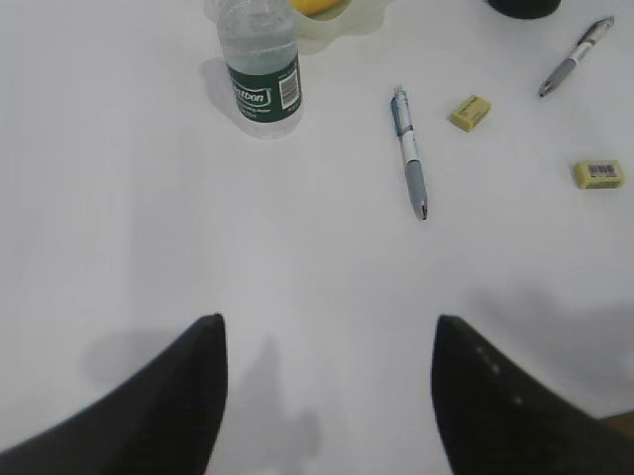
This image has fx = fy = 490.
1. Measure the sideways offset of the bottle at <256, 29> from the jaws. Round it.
5 cm left
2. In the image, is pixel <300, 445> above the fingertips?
no
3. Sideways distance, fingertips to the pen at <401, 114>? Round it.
7 cm right
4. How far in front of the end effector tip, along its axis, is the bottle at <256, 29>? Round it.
27 cm
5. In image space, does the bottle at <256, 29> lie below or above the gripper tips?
above
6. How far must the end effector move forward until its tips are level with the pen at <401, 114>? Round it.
34 cm
